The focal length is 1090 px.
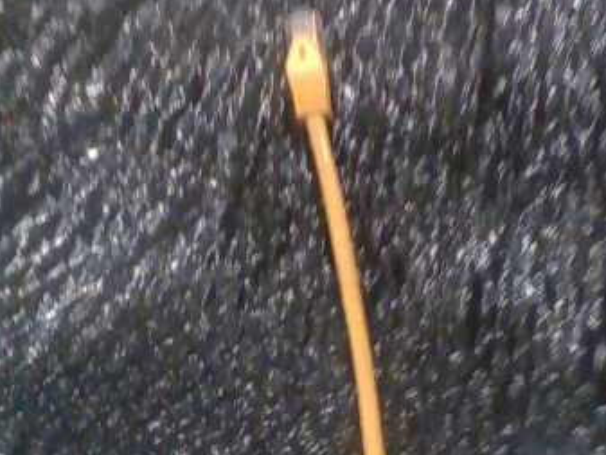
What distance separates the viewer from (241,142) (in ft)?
1.18

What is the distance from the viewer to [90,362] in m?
0.35

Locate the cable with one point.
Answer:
(355, 319)

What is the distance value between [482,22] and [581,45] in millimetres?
34

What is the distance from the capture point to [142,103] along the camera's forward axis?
14.14 inches

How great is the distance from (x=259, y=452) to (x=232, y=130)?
0.339 ft

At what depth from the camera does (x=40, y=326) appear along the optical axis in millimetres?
349

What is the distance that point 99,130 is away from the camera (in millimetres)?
358

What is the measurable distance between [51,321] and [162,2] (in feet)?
0.36

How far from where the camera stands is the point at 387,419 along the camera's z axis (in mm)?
344

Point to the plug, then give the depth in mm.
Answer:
(304, 51), 348 mm

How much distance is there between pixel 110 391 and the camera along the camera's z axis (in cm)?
34.6

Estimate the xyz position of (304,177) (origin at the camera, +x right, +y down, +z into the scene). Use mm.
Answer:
(1, -16, 356)

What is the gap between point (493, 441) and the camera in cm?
34.3

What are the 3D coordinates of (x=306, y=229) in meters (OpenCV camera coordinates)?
(0.001, 0.001, 0.353)

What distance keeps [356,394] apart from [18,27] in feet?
0.53
